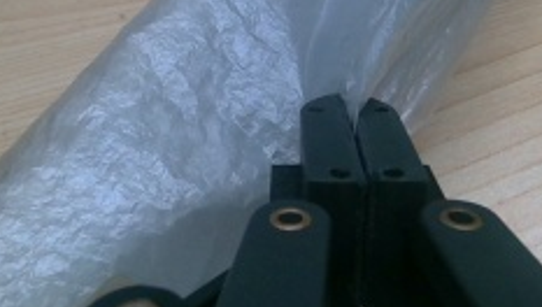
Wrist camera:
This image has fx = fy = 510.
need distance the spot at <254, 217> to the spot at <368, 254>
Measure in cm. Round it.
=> 2
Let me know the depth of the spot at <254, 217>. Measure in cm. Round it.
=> 7
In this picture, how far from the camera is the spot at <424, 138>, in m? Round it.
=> 0.15
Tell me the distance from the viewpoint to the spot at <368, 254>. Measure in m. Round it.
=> 0.08
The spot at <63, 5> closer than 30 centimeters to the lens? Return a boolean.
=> True
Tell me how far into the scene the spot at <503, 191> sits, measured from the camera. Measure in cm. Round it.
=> 14
